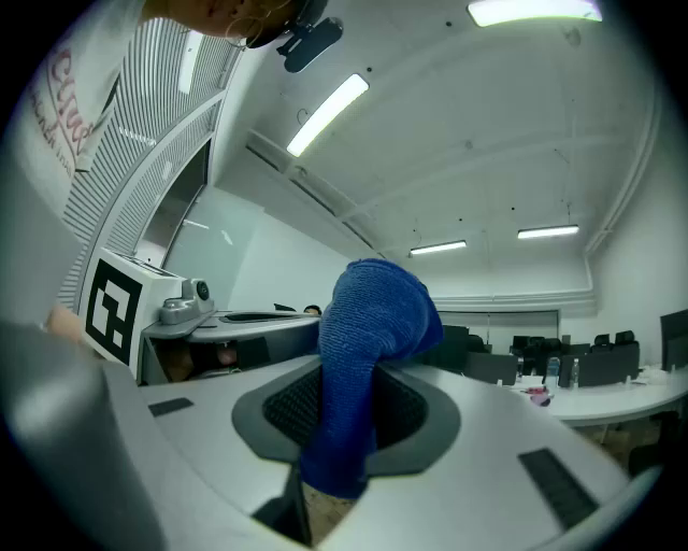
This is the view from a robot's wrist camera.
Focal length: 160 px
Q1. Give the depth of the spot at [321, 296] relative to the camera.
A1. about 3.028 meters

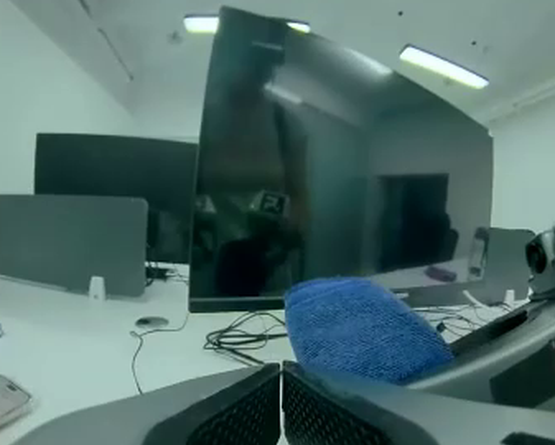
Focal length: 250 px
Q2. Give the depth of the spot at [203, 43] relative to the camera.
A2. about 2.754 meters

